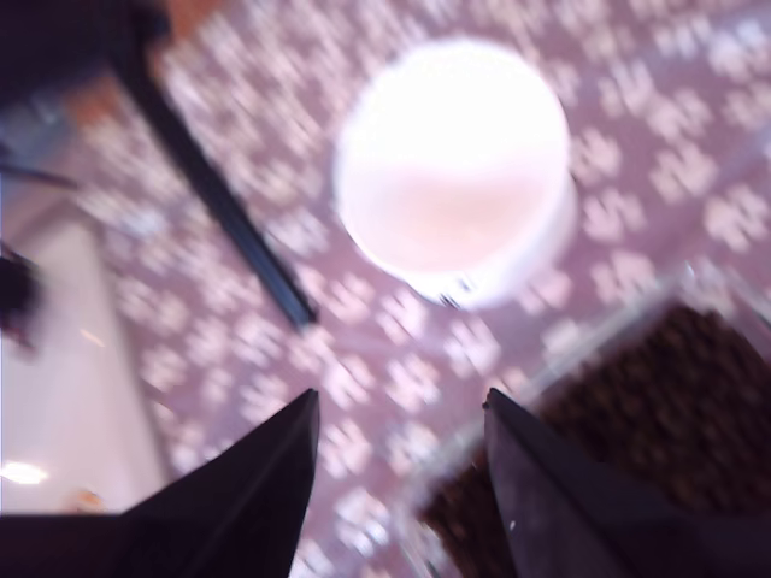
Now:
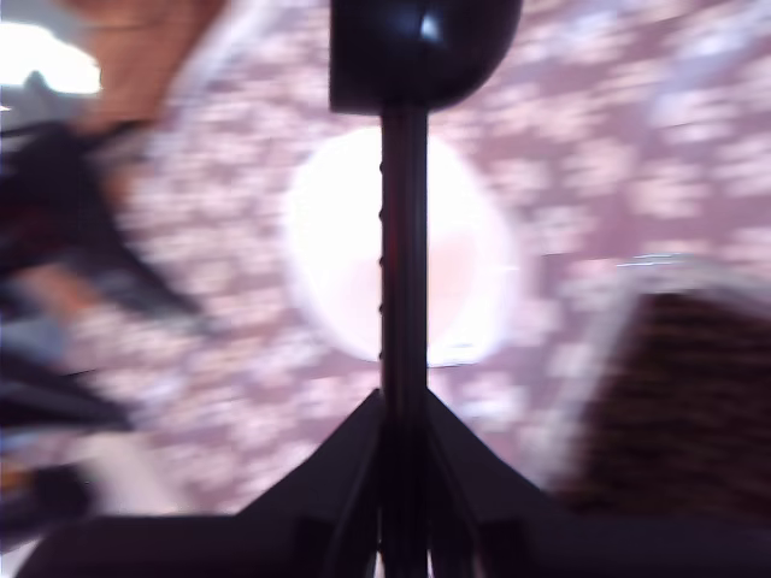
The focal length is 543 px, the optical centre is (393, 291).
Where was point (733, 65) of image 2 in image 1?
out of view
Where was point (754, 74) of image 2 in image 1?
out of view
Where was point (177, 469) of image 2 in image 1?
[133, 303]
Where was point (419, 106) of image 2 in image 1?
moved
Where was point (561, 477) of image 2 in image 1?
hidden
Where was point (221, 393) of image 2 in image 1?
[203, 247]
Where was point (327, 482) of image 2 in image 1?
on the gripper
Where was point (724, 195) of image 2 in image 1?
out of view
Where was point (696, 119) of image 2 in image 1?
out of view
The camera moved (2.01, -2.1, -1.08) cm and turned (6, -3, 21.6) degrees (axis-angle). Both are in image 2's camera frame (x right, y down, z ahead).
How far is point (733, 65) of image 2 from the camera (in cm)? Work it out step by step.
In image 1: out of view, so can't triangulate
Estimated depth ≈ 29.2 cm
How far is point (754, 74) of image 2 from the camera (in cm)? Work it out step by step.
In image 1: out of view, so can't triangulate
Estimated depth ≈ 28.6 cm
